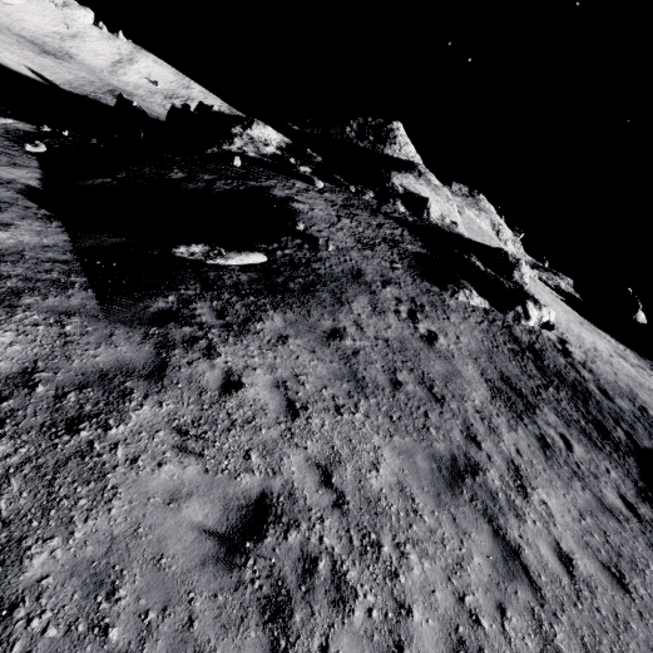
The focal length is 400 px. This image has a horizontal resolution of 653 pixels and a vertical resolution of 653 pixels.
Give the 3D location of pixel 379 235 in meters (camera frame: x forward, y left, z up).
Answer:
(21.90, -2.81, 4.98)

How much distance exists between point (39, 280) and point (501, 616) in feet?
27.4

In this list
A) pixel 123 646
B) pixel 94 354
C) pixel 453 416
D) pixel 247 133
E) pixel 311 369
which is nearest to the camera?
pixel 123 646

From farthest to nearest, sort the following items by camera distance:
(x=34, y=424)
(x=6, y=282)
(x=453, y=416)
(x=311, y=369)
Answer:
(x=453, y=416)
(x=311, y=369)
(x=6, y=282)
(x=34, y=424)

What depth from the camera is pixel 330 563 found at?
14.4ft

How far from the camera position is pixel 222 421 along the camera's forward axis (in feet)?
18.0

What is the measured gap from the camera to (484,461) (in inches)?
309

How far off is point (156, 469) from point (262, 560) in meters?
1.49

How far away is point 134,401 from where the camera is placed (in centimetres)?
503

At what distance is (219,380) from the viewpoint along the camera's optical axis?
627cm

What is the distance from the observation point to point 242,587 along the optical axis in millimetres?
3721

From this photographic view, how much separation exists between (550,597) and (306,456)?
376 centimetres

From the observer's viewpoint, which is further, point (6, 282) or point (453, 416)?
point (453, 416)

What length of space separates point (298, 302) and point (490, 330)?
935 cm

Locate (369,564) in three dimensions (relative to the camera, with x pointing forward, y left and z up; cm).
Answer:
(464, -48, -272)

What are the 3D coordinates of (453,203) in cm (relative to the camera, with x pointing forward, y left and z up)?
(3616, -1114, 1093)

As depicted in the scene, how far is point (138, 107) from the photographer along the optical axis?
2847 centimetres

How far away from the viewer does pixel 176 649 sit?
10.1 ft

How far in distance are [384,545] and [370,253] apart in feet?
47.2

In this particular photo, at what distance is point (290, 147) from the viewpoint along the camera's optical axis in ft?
103

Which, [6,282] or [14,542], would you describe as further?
[6,282]

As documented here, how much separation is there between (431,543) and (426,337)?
7843mm

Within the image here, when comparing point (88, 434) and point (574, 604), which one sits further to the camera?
point (574, 604)
